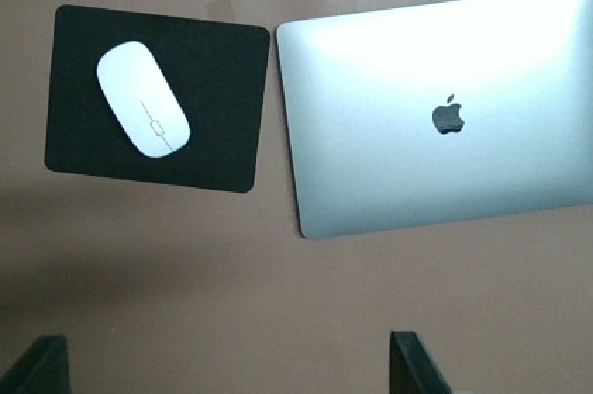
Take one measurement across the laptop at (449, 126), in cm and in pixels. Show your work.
Actual span ≈ 20.7 cm
Endpoints: (434, 5), (461, 218)
Apparent span = sqrt((461 - 434)^2 + (218 - 5)^2) = 215 px
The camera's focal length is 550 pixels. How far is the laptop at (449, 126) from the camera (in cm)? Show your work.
Distance = focal length * actual span / apparent span = 550 * 20.7 / 215 = 53.0 cm
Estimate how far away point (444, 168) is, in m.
0.525
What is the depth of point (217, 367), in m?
0.555
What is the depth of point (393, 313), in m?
0.548
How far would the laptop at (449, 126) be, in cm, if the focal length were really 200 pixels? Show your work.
Distance = focal length * actual span / apparent span = 200 * 20.7 / 215 = 19.3 cm
